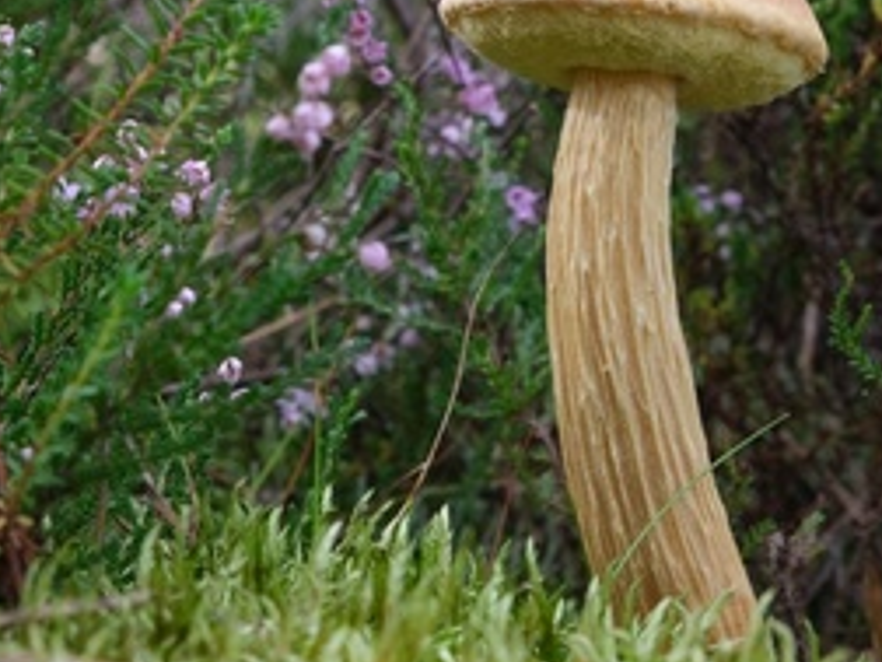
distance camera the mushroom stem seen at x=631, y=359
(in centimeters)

48.8

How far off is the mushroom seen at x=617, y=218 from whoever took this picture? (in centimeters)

49.0

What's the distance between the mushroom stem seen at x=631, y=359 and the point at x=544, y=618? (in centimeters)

5.6

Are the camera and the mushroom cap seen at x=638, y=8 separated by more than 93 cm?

no

